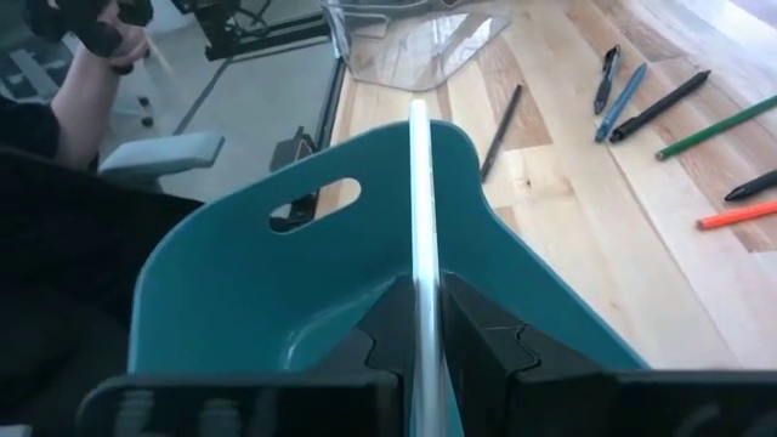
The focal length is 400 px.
### Measured horizontally, which side edge of the photo is a shorter distance from the black pen located at (746, 187): left or right?
right

### Using the usual image convention with the origin at the top-left corner, which has a smaller row index: the green pencil located at (756, 109) or the black pen located at (746, 187)?
the green pencil

